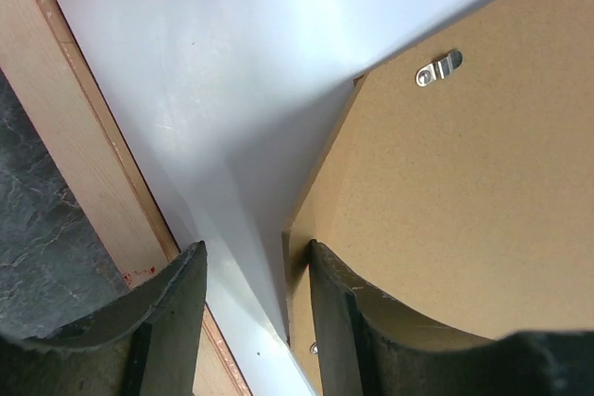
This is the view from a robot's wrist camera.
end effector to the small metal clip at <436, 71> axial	6.7 centimeters
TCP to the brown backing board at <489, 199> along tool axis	4.9 centimeters
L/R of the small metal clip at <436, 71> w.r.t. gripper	Right
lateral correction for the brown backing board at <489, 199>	11.6 centimeters to the right
